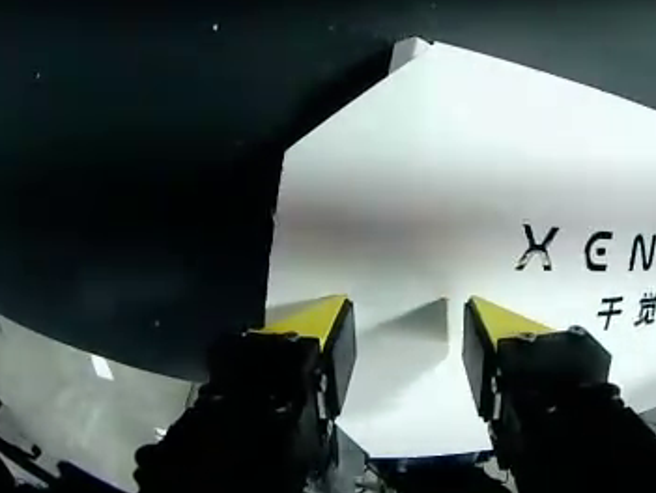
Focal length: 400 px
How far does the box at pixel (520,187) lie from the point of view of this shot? 115 millimetres
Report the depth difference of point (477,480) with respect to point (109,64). 721 millimetres
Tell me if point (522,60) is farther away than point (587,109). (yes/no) yes
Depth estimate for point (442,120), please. 108 millimetres
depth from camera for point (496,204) 116 millimetres
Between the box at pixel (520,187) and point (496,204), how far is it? 10 millimetres
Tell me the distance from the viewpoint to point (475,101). 106 millimetres
